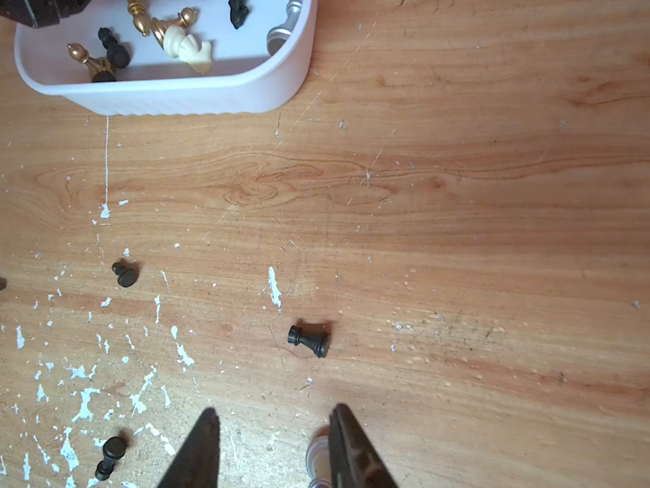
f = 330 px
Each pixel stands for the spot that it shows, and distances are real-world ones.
Calculate the distance from the spot at [246, 416] to the spot at [465, 186].

~9 inches

How far is the spot at [246, 416] from me, looking through this camera?

~9 inches

So how far away from us is the spot at [588, 468] in this picture?

~8 inches

Estimate depth: the spot at [465, 186].

~9 inches

From this vantage point, how far off is the spot at [520, 122]?

~9 inches

Where along the depth axis is the spot at [456, 444], counting from the camera?

~9 inches

If I drew a straight line from the spot at [520, 122] to the spot at [456, 444], how long would it be?

~8 inches

distance from camera to the spot at [49, 81]?

~9 inches

